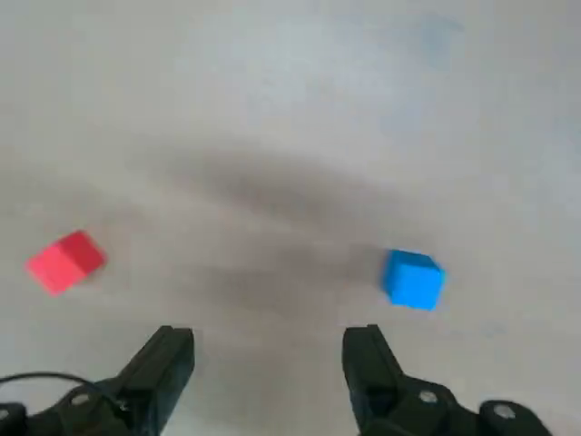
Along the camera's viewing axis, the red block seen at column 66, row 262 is 27.0 cm out.
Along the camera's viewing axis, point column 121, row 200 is 29.1 cm out.
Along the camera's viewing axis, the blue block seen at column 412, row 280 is 27.6 cm out.
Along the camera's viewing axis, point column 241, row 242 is 30.1 cm out.
